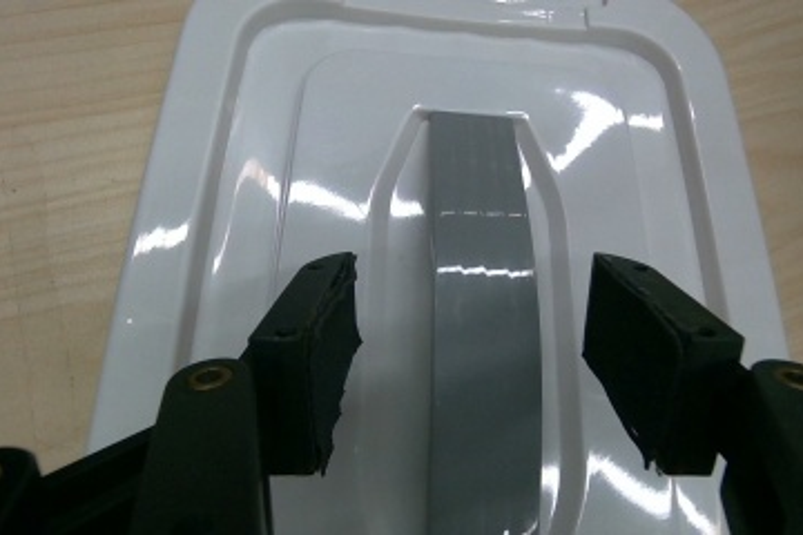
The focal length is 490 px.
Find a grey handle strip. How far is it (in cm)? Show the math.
Pixel: (478, 224)
Edge pixels: (431, 324), (538, 324)
Size in the image = 538 - 431 = 107 px
True size: about 2.7 cm
Distance = focal length * true size / size in the image = 490 * 2.7 / 107 = 12.4 cm
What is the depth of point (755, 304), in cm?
14.8
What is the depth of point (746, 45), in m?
0.18
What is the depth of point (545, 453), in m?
0.13
